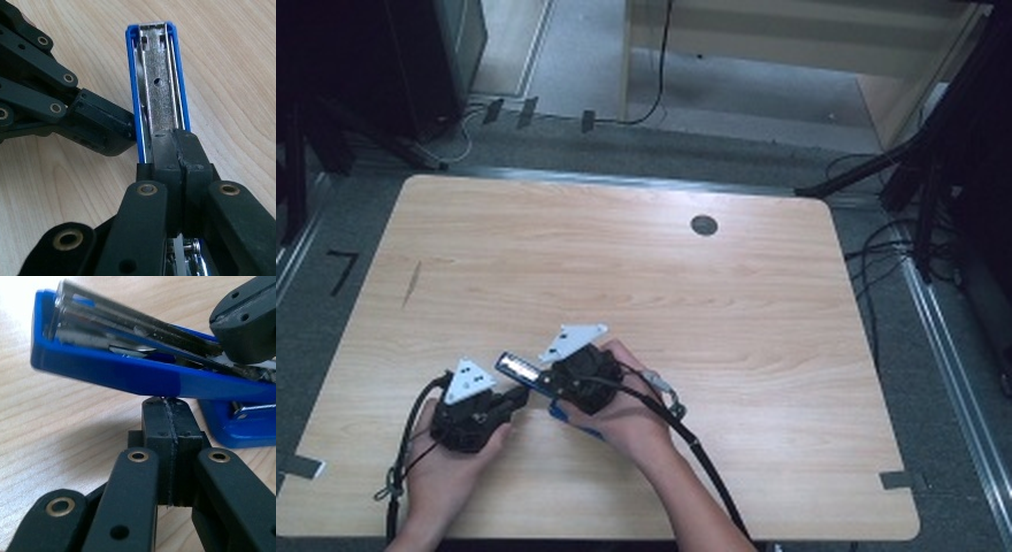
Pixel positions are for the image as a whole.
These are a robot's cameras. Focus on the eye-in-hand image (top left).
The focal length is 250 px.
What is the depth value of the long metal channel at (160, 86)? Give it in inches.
4.0 inches.

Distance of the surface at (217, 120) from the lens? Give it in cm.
16.7 centimetres.

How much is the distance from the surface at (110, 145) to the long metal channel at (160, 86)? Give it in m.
0.043 metres.

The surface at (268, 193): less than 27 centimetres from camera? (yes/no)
Yes.

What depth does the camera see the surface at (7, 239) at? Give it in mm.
144 millimetres.

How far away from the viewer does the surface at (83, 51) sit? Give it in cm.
20.0 centimetres.

